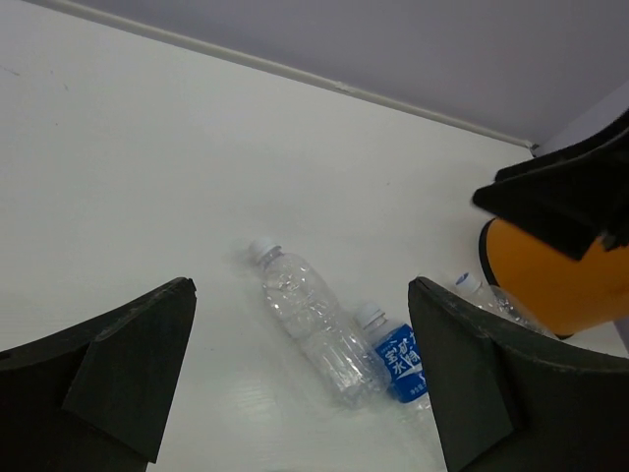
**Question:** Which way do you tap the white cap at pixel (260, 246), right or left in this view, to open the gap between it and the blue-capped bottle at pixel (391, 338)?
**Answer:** left

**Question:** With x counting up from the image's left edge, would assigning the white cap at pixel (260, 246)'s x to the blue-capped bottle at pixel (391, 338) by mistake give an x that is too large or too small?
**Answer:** too small

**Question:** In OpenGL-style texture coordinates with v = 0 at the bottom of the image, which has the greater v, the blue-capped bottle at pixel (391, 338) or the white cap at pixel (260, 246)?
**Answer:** the white cap

